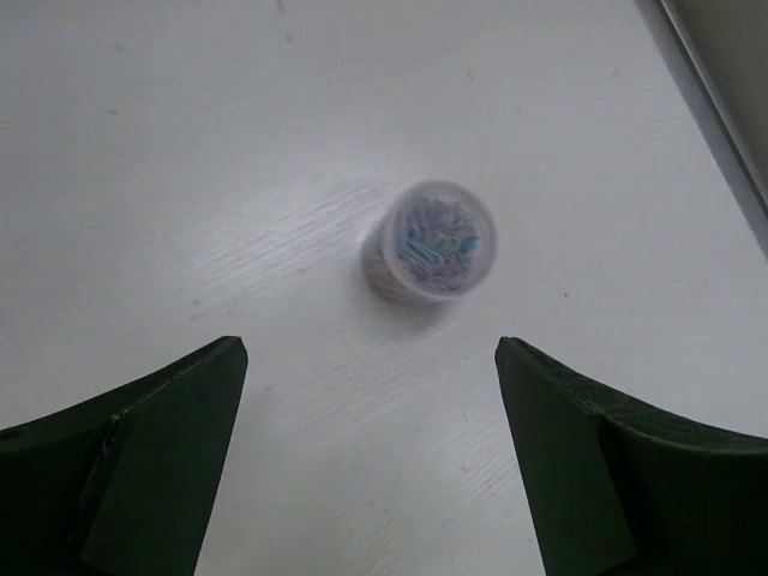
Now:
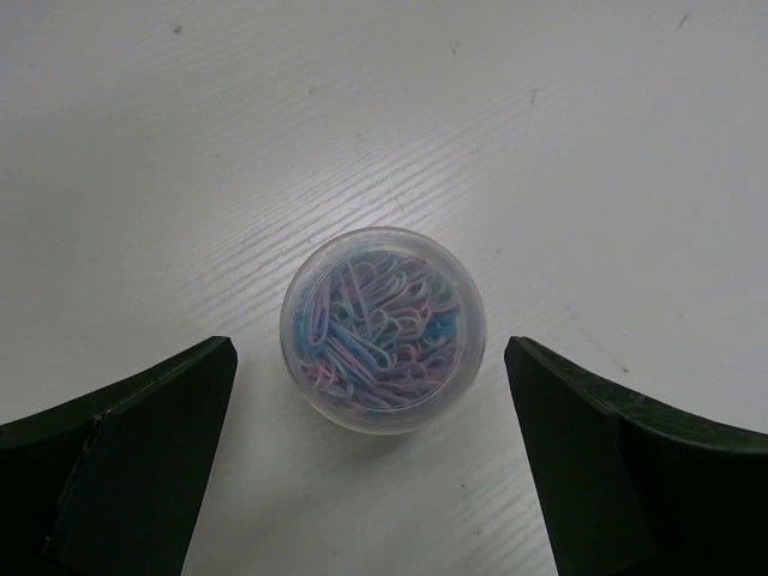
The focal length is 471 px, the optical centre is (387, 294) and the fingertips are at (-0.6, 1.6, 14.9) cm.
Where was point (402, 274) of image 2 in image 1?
[449, 211]
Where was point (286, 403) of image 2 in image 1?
[359, 295]
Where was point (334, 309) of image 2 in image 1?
[408, 229]
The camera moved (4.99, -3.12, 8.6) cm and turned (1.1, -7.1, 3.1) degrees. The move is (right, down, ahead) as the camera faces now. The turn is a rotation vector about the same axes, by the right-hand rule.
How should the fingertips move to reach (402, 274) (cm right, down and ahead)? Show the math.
Match in image 1: (449, 211)
Lens distortion: small
Without the rotation = (449, 211) rotated by (-1.1, 7.1, -3.1) degrees = (505, 214)
Parallax in x = 505 - 402 = 103 px
Pixels from centre = 505 - 387 = 118 px
Depth = (focal length · move right - pixels from centre · move ahead) / parallax = (471 · 4.99 - 118 · 8.6) / 103 = (2350.29 - 1014.8) / 103 = 1335.49 / 103 = 13.0 cm
Right of the camera = (x - centre x) · depth / focal length = (402 - 387) · 13.0 / 471 = 0.4 cm
Down from the camera = (y - centre y) · depth / focal length = (274 - 294) · 13.0 / 471 = -0.6 cm
From the fingertips = (right, down, depth) - fingertips = (0.4, -0.6, 13.0) - (-0.6, 1.6, 14.9) = (1.0, -2.2, -1.9) cm
Would the fingertips close on that exact spot? no
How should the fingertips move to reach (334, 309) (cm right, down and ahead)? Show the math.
Match in image 1: (408, 229)
Lens distortion: small
Without the rotation = (408, 229) rotated by (-1.1, 7.1, -3.1) degrees = (464, 235)
Parallax in x = 464 - 334 = 130 px
Pixels from centre = 464 - 387 = 77 px
Depth = (focal length · move right - pixels from centre · move ahead) / parallax = (471 · 4.99 - 77 · 8.6) / 130 = (2350.29 - 662.2) / 130 = 1688.09 / 130 = 13.0 cm
Right of the camera = (x - centre x) · depth / focal length = (334 - 387) · 13.0 / 471 = -1.5 cm
Down from the camera = (y - centre y) · depth / focal length = (309 - 294) · 13.0 / 471 = 0.4 cm
From the fingertips = (right, down, depth) - fingertips = (-1.5, 0.4, 13.0) - (-0.6, 1.6, 14.9) = (-0.9, -1.2, -1.9) cm
Would the fingertips close on that exact spot? no
